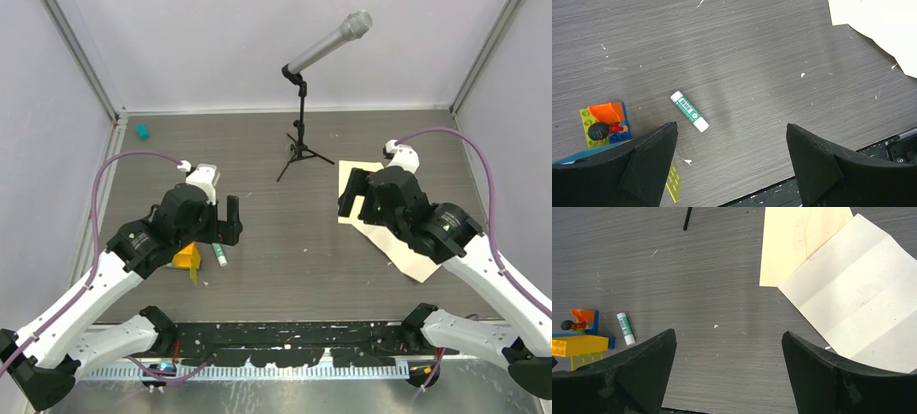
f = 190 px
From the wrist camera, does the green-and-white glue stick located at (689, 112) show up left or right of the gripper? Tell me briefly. Left!
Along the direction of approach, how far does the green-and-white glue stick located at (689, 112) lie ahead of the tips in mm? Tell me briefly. 114mm from the fingertips.
